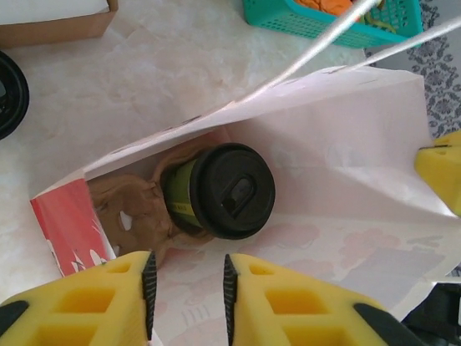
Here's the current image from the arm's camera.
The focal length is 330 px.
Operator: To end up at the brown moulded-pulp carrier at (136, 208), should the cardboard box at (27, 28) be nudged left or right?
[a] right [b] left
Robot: a
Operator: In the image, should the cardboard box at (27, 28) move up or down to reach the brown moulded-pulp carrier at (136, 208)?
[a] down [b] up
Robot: a
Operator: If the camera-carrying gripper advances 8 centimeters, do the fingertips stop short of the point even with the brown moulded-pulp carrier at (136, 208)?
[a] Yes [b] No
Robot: a
